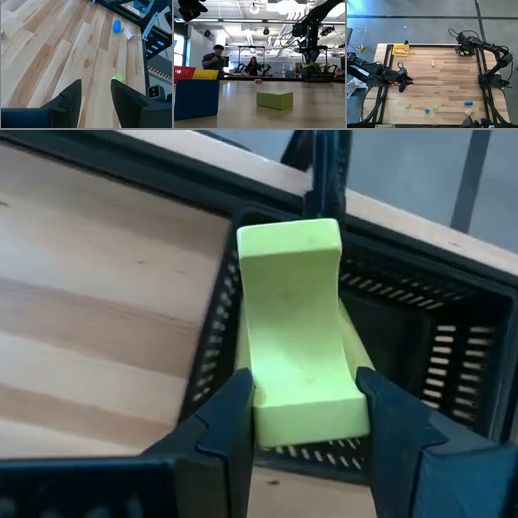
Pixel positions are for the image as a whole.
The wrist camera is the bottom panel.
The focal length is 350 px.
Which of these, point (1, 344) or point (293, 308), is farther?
point (1, 344)

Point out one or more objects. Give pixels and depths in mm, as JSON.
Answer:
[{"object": "light green wooden block", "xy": [296, 335], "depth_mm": 107}]

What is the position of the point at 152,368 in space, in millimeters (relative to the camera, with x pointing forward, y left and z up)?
(201, 60, -25)

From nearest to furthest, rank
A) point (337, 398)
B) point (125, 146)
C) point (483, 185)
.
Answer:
point (337, 398), point (125, 146), point (483, 185)

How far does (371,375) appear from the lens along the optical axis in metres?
0.099

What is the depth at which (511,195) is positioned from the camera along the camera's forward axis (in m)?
1.142

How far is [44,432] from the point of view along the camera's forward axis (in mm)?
191

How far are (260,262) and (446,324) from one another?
0.173 metres

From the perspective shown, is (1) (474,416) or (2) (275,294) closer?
(2) (275,294)

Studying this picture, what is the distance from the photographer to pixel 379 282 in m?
0.198

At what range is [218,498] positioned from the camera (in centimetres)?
6.3

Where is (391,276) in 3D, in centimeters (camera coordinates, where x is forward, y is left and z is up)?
(19.0, -7.3, 2.6)

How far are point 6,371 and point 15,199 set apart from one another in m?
0.093

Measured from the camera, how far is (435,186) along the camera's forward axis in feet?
3.610

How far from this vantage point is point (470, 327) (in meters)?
0.205

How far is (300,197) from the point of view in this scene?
19.4cm

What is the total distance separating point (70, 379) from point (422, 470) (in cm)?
18.8

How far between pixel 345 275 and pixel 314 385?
11.7 centimetres
